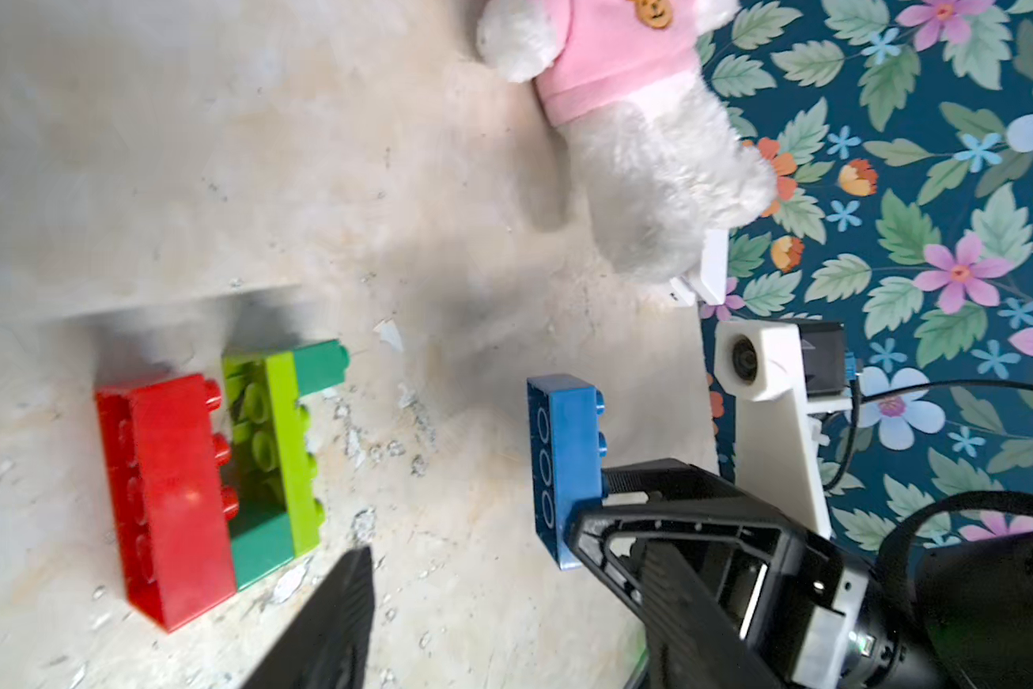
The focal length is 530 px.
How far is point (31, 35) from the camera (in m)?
0.158
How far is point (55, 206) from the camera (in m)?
0.159
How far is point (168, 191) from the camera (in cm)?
18.4
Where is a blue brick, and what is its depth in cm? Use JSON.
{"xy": [567, 406], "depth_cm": 18.6}
